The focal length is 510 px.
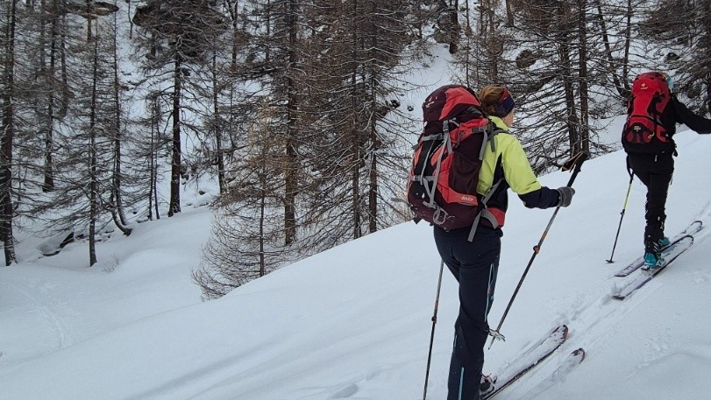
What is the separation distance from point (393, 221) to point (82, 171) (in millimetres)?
15815

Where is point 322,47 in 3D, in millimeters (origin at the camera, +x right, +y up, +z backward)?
(-1043, 5659, -18561)

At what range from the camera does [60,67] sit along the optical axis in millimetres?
33175

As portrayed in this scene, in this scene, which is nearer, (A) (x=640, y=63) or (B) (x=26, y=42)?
(A) (x=640, y=63)

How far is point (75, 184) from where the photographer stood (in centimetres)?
2515

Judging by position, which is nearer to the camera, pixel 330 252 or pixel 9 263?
pixel 330 252

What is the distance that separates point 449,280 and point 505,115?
12.1 feet

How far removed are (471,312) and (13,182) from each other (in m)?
28.5

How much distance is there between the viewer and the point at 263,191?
17636 mm

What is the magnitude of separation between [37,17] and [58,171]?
979cm

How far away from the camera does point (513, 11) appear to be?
19289 mm

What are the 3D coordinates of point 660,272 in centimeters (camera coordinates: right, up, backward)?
(316, -75, -485)

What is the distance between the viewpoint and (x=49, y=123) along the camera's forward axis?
29609 mm

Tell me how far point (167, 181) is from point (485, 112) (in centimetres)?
3202

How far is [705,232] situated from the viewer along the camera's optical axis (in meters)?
5.53

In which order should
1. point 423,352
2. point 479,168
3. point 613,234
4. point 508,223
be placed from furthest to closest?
point 508,223 > point 613,234 > point 423,352 > point 479,168

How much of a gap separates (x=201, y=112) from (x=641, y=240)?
25.1 m

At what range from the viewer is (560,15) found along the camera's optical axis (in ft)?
51.1

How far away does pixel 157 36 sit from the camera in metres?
28.2

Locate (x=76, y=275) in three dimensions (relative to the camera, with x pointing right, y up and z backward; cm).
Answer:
(-1121, -294, -2397)

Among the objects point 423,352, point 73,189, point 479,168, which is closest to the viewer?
point 479,168

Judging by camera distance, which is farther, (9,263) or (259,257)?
(9,263)

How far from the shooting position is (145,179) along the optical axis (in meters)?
29.1
